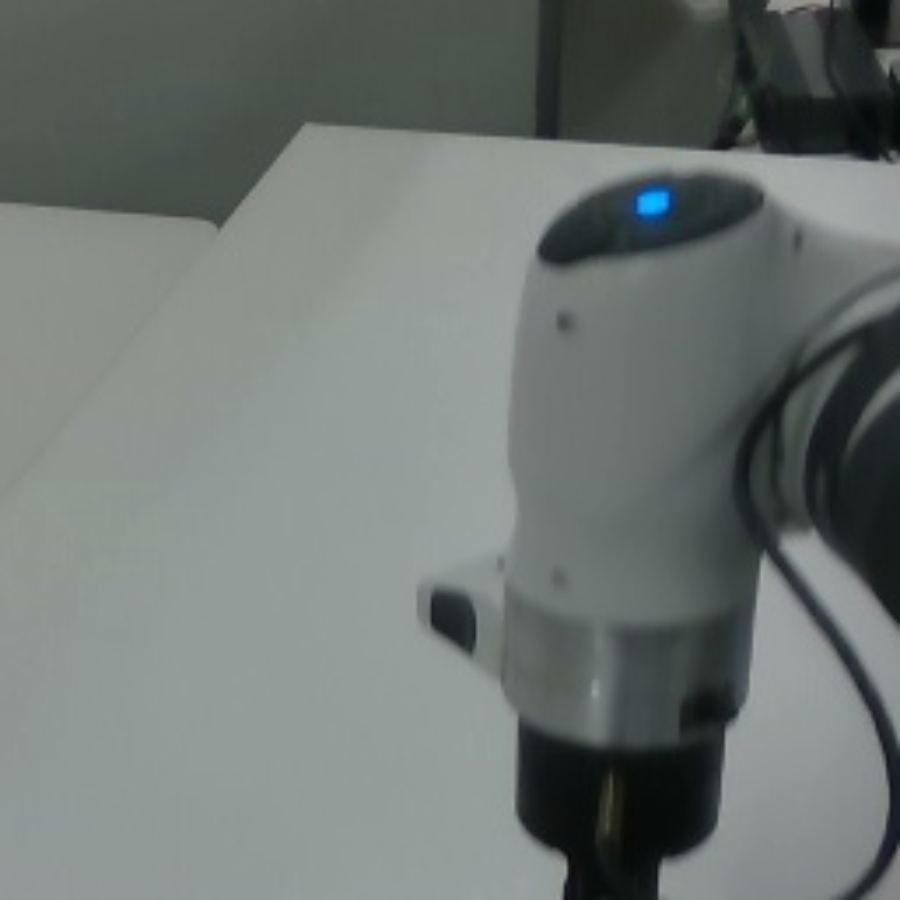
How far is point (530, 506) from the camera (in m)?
0.721
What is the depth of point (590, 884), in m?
0.773
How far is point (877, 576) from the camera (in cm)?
65.7
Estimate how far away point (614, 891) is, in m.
0.771
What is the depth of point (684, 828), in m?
0.763
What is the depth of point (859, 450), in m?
0.662
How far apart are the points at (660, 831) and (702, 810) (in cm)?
1.9
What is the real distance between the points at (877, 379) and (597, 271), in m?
0.093
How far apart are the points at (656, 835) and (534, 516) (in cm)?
12.7
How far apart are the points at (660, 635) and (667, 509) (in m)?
0.046
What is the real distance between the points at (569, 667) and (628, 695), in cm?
2.2
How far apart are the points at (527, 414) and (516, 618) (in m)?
0.076
